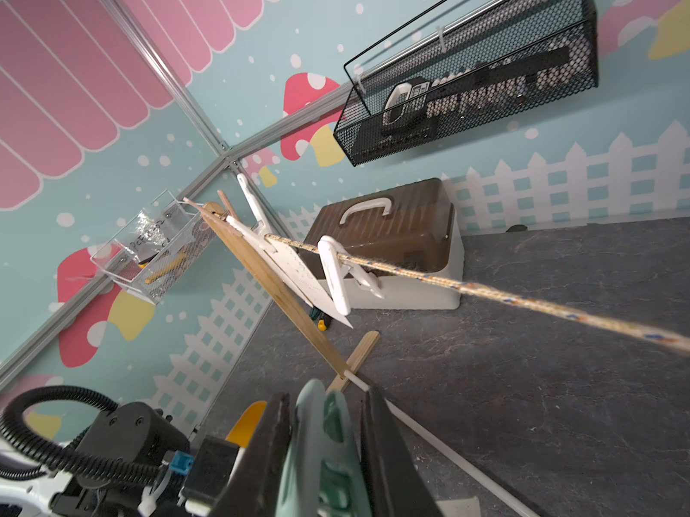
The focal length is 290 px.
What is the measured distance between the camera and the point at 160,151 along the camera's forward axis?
77.2cm

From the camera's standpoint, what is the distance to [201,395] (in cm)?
84.7

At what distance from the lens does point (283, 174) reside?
924 mm

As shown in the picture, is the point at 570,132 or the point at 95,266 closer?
the point at 570,132

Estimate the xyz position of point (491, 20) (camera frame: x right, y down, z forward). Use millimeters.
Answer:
(223, -343, 457)

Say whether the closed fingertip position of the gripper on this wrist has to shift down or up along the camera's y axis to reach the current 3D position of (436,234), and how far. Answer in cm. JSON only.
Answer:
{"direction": "up", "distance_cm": 9.0}

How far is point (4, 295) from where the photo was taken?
520 millimetres

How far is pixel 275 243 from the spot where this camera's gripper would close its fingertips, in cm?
20.0

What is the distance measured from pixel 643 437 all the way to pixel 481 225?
477mm

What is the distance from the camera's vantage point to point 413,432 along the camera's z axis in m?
0.523

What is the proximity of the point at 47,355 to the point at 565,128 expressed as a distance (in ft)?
3.682

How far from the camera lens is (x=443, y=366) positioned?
0.575 metres

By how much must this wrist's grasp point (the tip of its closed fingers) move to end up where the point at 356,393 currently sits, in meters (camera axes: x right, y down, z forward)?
(0.028, 0.215, 0.524)

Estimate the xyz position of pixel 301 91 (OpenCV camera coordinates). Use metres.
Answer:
(-0.111, -0.387, 0.703)

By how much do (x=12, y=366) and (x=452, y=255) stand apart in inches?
35.05

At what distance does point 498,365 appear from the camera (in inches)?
21.04

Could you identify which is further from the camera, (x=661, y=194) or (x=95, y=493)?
(x=661, y=194)

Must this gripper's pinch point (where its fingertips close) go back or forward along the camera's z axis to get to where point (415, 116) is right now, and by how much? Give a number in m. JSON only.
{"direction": "forward", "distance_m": 0.384}

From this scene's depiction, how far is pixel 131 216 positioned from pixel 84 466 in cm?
67.6

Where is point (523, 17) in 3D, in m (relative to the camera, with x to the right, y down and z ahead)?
(0.256, -0.326, 0.435)

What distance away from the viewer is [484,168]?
2.218 feet

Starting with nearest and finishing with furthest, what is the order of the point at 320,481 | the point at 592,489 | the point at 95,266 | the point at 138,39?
the point at 320,481, the point at 592,489, the point at 95,266, the point at 138,39

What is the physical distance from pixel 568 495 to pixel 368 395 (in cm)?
47.4

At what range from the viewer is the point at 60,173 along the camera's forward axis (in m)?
0.593

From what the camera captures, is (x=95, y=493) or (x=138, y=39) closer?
(x=95, y=493)

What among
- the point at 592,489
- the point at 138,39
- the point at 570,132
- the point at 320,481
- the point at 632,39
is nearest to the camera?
the point at 320,481

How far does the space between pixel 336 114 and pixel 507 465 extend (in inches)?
28.03
